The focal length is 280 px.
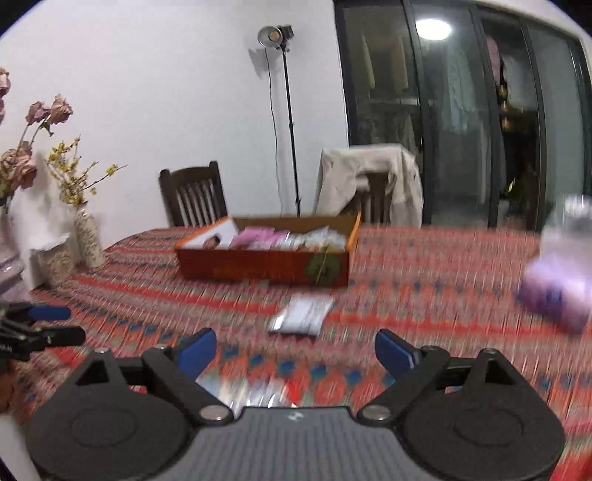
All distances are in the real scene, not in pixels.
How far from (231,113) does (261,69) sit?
589 mm

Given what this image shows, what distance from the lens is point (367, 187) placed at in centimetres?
128.6

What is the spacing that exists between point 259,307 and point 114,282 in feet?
1.251

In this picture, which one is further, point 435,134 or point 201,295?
point 435,134

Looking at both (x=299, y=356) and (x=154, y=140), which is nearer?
(x=299, y=356)

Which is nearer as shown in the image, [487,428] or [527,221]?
[487,428]

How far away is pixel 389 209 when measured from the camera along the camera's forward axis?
4.202 feet

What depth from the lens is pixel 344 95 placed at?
1.691 m

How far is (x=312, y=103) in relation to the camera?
170.9 cm

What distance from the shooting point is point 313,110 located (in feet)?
5.674

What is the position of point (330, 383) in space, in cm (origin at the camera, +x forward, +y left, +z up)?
(24.9, -3.3, -11.3)

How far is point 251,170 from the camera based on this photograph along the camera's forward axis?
5.369 ft

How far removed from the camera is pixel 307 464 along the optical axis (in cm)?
4.1

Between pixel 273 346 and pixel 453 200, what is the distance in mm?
2229

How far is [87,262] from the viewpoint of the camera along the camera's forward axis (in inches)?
24.19

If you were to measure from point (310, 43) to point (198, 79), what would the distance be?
100.3cm

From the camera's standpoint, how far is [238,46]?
1.344 meters

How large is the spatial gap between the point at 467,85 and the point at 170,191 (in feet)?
7.958

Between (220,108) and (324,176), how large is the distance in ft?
2.316

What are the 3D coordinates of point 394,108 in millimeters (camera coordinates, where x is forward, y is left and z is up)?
(1742, -739, 1204)

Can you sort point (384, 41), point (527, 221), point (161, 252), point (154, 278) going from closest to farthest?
point (154, 278) < point (161, 252) < point (384, 41) < point (527, 221)

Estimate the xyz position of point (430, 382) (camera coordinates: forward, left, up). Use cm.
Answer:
(6.8, -3.8, -3.3)

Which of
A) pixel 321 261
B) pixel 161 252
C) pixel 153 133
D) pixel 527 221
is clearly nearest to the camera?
pixel 321 261
